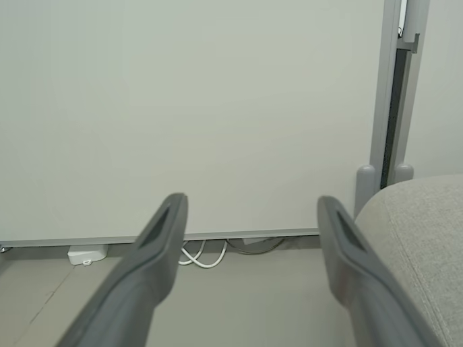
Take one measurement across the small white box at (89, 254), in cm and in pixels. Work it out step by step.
Real size ~ 9.6 cm
Opposite edges: (68, 256), (106, 254)
Size in the image = sqrt((106 - 68)**2 + (256 - 254)**2) = 38 px
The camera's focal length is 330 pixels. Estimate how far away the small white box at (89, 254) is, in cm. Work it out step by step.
Depth = focal length * real size / size in the image = 330 * 9.6 / 38 = 83.4 cm
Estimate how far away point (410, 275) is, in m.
0.307
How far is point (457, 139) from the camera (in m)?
0.672
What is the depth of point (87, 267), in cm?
85.1
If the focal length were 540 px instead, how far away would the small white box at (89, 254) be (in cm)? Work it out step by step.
Depth = focal length * real size / size in the image = 540 * 9.6 / 38 = 136.4 cm
